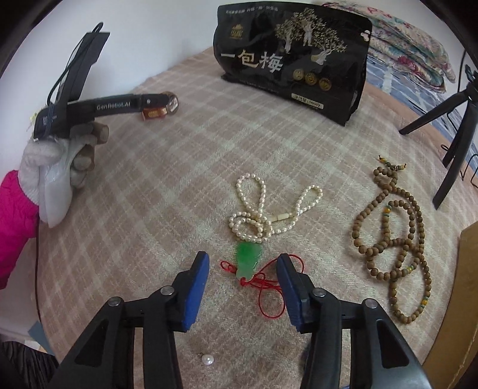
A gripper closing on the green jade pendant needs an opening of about 15mm.
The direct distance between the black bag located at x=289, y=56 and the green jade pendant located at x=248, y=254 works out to 239mm.
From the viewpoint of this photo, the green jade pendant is 130mm away.
